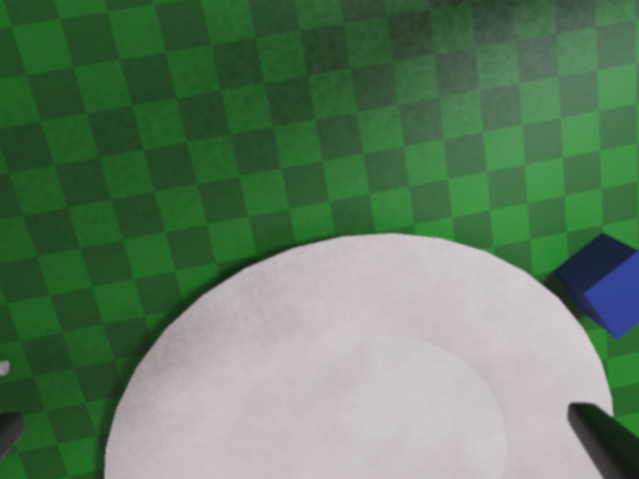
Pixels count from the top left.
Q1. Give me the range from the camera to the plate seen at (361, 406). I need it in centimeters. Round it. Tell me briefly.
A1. Somewhere near 32 cm.

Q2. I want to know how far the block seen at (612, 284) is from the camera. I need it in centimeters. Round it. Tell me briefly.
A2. Roughly 28 cm.

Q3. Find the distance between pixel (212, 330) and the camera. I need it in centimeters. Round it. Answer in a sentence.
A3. It's about 29 cm away.

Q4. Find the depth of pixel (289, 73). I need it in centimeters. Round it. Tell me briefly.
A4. 27 cm or so.

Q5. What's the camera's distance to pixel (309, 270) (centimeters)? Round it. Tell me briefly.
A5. Roughly 28 cm.

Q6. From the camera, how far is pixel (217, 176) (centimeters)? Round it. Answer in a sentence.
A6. The depth is 28 cm.

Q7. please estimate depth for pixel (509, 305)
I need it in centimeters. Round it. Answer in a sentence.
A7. Its depth is about 30 cm.

